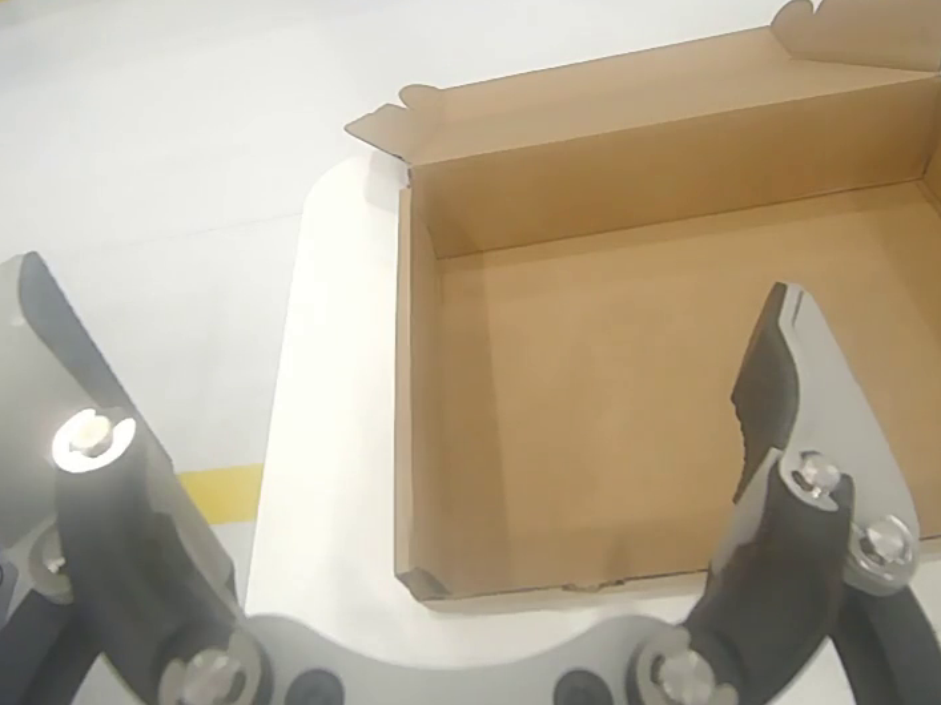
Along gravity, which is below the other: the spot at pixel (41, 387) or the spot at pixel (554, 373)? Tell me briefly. It's the spot at pixel (554, 373).
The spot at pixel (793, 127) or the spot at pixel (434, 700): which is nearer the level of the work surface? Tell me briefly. The spot at pixel (793, 127) is lower.
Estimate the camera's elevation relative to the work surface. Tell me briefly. The camera is at 31.8 centimeters.
